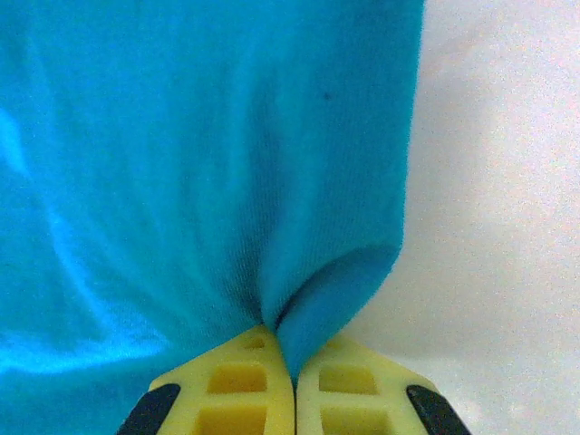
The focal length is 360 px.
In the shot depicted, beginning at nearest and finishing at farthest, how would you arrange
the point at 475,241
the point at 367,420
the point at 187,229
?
1. the point at 367,420
2. the point at 475,241
3. the point at 187,229

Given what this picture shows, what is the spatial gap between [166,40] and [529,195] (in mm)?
100

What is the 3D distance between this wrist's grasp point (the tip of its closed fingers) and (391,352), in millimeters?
27

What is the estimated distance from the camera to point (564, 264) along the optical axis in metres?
0.08

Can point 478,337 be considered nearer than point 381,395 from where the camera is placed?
No

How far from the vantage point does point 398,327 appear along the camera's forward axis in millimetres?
94

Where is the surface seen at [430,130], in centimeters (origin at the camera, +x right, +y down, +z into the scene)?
(3.4, -2.1, 8.3)

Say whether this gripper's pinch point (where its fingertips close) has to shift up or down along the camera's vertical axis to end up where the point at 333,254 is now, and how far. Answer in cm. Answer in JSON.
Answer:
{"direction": "up", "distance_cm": 2.5}

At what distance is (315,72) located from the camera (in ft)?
0.27

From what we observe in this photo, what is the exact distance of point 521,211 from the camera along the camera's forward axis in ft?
0.26

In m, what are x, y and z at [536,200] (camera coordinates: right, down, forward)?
(0.056, -0.004, 0.079)

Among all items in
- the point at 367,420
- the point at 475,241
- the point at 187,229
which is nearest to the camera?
the point at 367,420

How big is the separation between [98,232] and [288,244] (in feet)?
0.22

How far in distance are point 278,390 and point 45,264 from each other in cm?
10.3

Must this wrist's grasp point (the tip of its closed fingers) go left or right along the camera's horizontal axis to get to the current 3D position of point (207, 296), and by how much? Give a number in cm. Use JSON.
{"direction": "left", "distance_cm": 2.5}

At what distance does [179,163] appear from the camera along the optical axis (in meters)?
0.10

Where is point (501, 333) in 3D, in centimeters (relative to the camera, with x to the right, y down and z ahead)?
(5.1, 2.8, 8.5)

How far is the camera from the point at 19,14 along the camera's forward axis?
0.352 feet

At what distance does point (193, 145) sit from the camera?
10.1 centimetres

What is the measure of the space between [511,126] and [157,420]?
90 mm

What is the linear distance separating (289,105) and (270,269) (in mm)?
42

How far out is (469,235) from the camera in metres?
0.08

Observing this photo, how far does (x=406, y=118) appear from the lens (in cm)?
8.3

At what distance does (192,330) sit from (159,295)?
0.60 inches

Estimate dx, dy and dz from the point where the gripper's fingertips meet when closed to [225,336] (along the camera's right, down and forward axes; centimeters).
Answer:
(-2.0, 0.2, 1.2)

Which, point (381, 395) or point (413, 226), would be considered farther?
point (413, 226)
